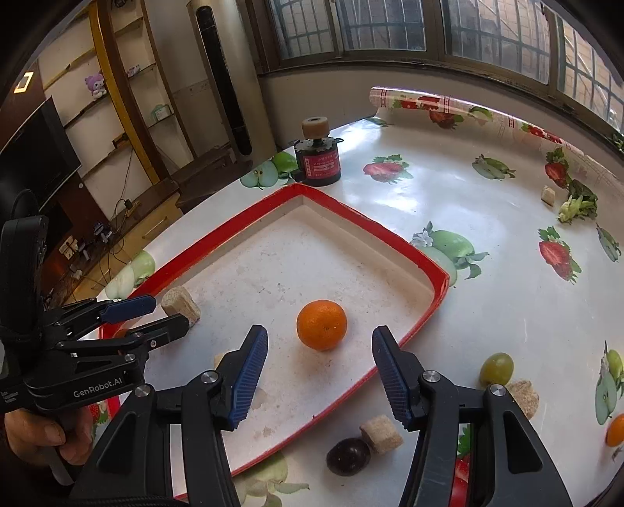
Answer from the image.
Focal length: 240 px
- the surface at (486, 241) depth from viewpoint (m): 0.210
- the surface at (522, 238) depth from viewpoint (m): 0.204
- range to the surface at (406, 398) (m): 0.070
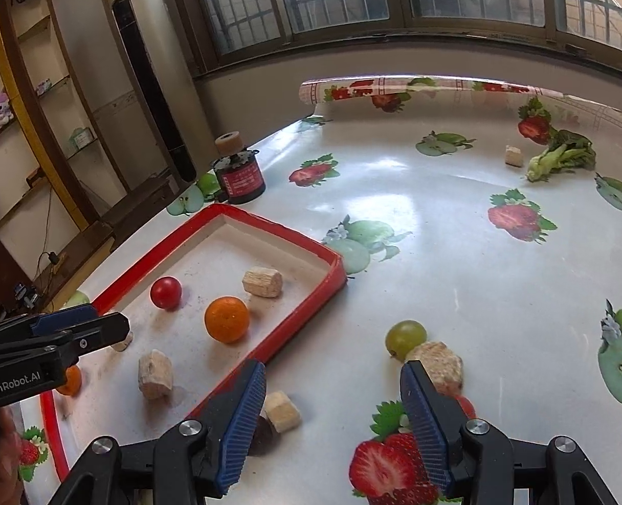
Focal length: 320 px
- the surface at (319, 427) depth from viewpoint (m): 0.174
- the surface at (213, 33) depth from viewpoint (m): 1.672
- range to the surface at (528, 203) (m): 0.280
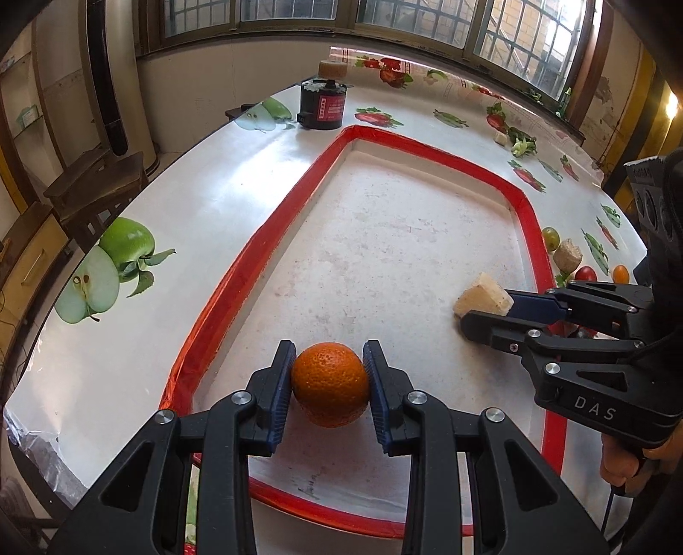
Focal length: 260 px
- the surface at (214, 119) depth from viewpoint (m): 1.351
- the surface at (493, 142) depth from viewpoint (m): 0.384
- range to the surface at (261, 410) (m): 0.073
